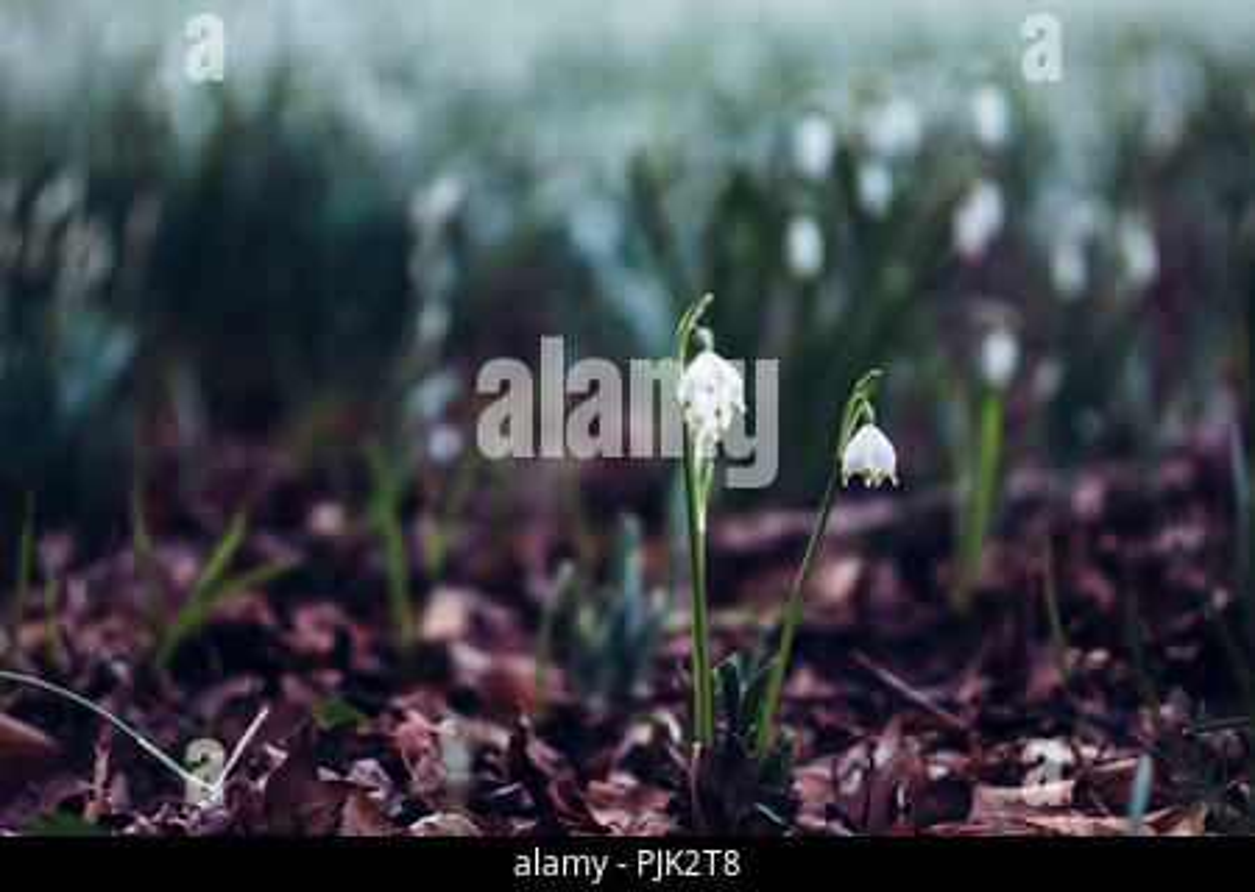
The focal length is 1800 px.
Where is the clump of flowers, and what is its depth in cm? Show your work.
Pixel: (698, 469)
Edges: (709, 296), (759, 776)
Apparent size = √((759 - 709)² + (776 - 296)²) = 483 px
True size ≈ 12.1 cm
Distance = focal length · true size / apparent size = 1800 · 12.1 / 483 = 45.1 cm
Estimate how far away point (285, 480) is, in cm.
73.7
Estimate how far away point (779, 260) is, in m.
0.699
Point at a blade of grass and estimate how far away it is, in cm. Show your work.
Pixel: (980, 494)
Edges: (966, 611), (994, 394)
Apparent size = √((994 - 966)² + (611 - 394)²) = 219 px
True size ≈ 7.6 cm
Distance = focal length · true size / apparent size = 1800 · 7.6 / 219 = 62.5 cm
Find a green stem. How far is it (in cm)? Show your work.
Pixel: (698, 553)
Edges: (687, 313), (704, 742)
Apparent size = √((704 - 687)² + (742 - 313)²) = 429 px
True size ≈ 11.4 cm
Distance = focal length · true size / apparent size = 1800 · 11.4 / 429 = 47.8 cm
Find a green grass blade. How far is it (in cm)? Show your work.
Pixel: (143, 550)
Edges: (138, 452), (154, 639)
Apparent size = √((154 - 138)² + (639 - 452)²) = 188 px
True size ≈ 5.9 cm
Distance = focal length · true size / apparent size = 1800 · 5.9 / 188 = 56.5 cm
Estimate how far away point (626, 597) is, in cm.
57.9
